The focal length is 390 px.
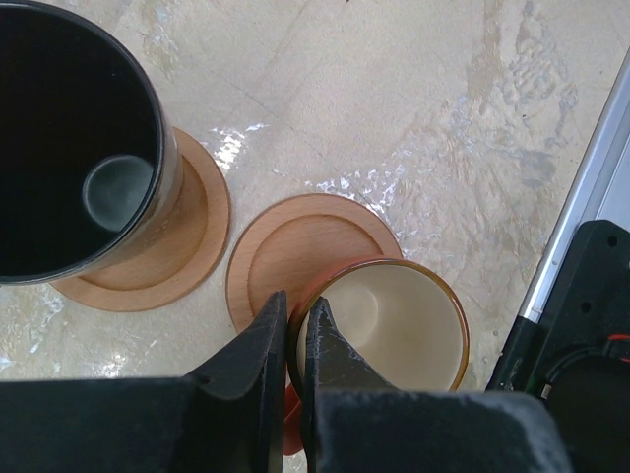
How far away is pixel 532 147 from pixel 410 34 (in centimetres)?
9.3

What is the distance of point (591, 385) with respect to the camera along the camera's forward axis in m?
0.180

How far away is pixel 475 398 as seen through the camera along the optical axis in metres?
0.033

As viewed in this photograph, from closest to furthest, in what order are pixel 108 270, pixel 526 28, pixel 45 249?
pixel 45 249, pixel 108 270, pixel 526 28

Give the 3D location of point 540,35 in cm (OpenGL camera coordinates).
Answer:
(12.8, 11.9, -22.1)

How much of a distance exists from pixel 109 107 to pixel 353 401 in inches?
5.39

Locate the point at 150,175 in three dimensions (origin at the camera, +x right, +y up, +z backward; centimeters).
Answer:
(-7.7, 2.9, -17.1)

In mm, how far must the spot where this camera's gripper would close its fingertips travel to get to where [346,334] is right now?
42

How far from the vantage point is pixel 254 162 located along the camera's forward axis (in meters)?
0.190

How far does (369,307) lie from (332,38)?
0.455 ft

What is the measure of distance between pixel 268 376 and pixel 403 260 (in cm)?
7.8

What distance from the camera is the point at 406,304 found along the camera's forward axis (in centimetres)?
16.4

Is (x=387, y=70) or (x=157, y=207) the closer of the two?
(x=157, y=207)

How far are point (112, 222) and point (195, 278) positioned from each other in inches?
1.69

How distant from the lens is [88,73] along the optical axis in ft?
0.364

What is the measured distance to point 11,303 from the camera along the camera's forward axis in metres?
0.170

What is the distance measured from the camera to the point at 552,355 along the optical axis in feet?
0.672

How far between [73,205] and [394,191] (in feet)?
0.488

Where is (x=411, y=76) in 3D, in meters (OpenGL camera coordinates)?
(0.049, 0.088, -0.206)

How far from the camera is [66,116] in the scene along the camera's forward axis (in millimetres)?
131

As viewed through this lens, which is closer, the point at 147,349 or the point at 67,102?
the point at 67,102

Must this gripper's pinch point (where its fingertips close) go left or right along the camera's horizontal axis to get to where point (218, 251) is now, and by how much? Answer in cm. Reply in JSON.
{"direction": "left", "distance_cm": 4.0}

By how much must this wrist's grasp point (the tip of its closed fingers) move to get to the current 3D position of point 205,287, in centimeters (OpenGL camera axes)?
(-4.8, 0.2, -3.6)

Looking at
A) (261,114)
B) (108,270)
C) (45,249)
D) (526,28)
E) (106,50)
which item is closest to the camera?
(106,50)

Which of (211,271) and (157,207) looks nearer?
(157,207)

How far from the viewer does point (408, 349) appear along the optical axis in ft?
0.530

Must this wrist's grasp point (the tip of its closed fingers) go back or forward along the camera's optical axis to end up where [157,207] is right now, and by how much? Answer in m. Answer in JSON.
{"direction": "back", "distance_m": 0.044}
